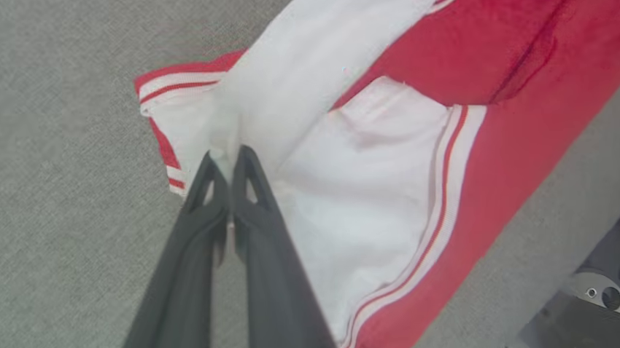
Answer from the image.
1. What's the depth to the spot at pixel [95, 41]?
20.7 cm.
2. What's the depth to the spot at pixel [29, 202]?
20.1 cm.
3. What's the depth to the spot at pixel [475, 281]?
25.6 cm.
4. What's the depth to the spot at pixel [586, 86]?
24.2 cm.
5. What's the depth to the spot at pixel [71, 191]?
20.4 cm.
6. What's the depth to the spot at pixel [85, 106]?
20.6 cm.
